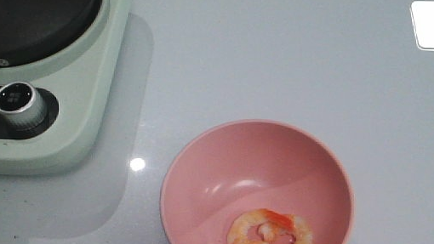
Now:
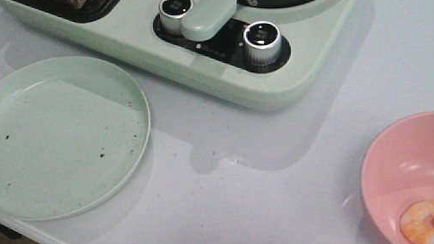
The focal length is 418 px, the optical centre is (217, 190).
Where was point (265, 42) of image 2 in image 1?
[20, 105]
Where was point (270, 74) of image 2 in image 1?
[41, 135]
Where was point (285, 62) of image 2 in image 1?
[55, 118]
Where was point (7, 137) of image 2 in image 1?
out of view
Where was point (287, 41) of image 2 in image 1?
[52, 94]
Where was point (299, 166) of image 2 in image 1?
[115, 218]
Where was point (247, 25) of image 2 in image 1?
[2, 88]
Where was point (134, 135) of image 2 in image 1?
out of view
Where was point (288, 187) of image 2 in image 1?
out of view
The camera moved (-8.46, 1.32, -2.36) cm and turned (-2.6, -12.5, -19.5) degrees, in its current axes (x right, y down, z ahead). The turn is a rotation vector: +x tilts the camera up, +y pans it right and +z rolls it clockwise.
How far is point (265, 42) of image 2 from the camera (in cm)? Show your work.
Match in image 1: (20, 105)
Lens distortion: small
With the camera's turn undone = (20, 105) rotated by (2.6, 12.5, 19.5) degrees = (159, 48)
Disparity in x = 159 − 265 = -106 px
Pixels from centre = 159 − 217 = -58 px
Depth = (focal length × move right − pixels from centre × move ahead) / disparity = (418 × (-8.46) − (-58) × (-2.36)) / (-106) = (-3536.28 − 136.88) / (-106) = -3673.16 / (-106) = 34.7 cm
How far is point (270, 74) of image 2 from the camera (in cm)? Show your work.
Match in image 1: (41, 135)
Lens distortion: small
With the camera's turn undone = (41, 135) rotated by (2.6, 12.5, 19.5) degrees = (168, 81)
Disparity in x = 168 − 270 = -102 px
Pixels from centre = 168 − 217 = -49 px
Depth = (focal length × move right − pixels from centre × move ahead) / disparity = (418 × (-8.46) − (-49) × (-2.36)) / (-102) = (-3536.28 − 115.64) / (-102) = -3651.92 / (-102) = 35.8 cm
